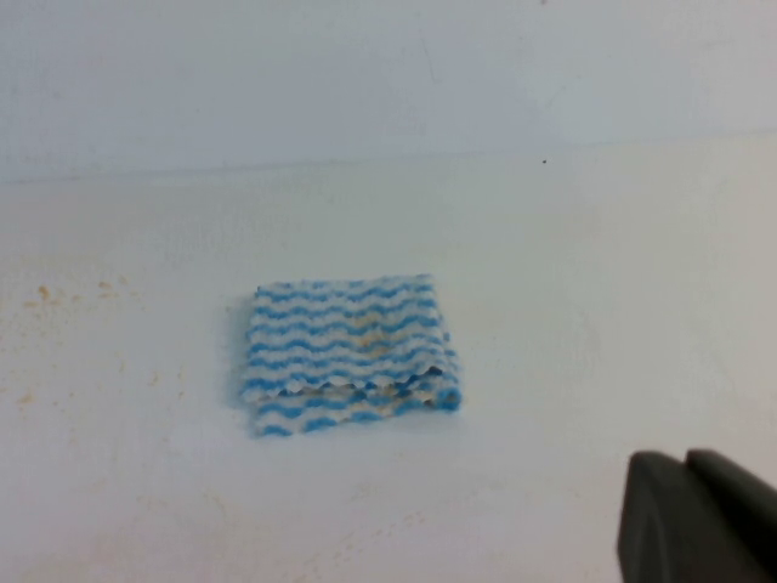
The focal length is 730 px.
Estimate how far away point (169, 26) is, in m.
0.53
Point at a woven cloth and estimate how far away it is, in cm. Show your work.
Position in the image: (344, 351)
Opposite edges: (249, 361), (450, 345)
Size in pixels = √((450 - 249)² + (361 - 345)²) = 202 px
Real size ≈ 10.9 cm
Depth = focal length · real size / size in pixels = 730 · 10.9 / 202 = 39.4 cm
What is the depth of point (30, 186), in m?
0.56
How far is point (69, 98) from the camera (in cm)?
54.5
